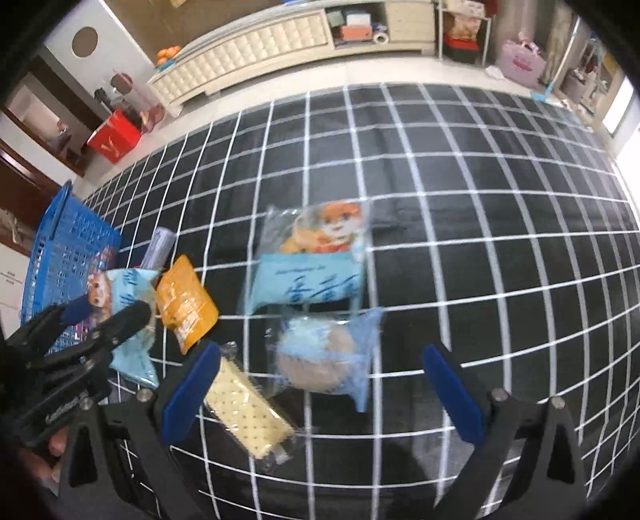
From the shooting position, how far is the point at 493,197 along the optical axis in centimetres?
17.1

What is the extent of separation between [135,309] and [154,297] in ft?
0.08

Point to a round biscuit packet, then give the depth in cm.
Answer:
[328,355], 14.6 cm

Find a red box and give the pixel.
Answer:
(114,138)

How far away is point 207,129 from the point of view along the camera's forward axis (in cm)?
29.7

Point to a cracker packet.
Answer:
[248,412]

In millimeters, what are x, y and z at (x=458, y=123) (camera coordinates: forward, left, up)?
(202, -151, 162)

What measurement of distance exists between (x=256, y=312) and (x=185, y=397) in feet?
0.41

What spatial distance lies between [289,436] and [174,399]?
0.12 meters

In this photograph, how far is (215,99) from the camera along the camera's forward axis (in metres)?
1.12

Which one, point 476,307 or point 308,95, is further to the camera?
point 308,95

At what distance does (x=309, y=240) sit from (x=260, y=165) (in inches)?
5.41

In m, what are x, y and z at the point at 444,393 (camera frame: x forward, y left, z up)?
(0.078, -0.048, -0.047)

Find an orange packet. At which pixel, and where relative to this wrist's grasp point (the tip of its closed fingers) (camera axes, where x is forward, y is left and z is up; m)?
[185, 303], offset (0.073, 0.127, 0.006)

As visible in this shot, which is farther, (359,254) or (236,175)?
(236,175)

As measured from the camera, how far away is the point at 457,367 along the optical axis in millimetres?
78

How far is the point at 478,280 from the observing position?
157mm

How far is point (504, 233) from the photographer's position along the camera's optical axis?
0.16 m

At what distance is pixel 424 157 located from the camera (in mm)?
198

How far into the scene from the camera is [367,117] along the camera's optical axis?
0.752 feet
